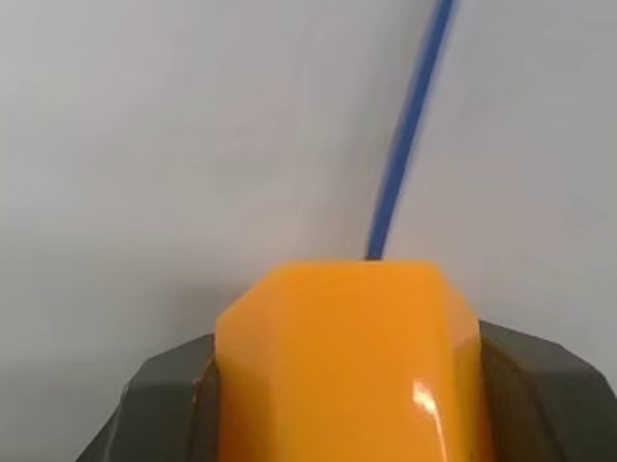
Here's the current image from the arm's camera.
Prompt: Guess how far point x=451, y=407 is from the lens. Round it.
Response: 8 cm

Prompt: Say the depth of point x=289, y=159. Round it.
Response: 12 cm

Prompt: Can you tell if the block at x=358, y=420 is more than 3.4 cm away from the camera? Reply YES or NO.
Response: YES

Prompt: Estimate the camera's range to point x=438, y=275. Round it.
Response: 8 cm

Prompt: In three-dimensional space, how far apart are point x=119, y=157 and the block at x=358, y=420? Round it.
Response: 6 cm

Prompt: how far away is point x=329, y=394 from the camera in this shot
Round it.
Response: 8 cm

